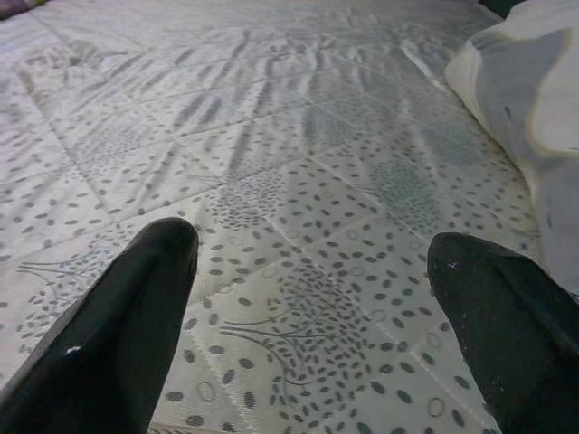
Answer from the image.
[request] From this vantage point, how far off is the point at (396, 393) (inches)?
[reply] 8.1 inches
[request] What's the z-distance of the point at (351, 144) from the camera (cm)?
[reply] 41.7 centimetres
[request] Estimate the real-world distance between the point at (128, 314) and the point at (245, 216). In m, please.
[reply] 0.246 metres
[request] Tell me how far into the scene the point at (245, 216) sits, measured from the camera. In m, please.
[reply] 0.308 metres
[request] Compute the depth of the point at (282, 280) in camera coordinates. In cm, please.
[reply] 25.9 centimetres
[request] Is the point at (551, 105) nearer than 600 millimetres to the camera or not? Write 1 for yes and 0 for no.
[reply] 1
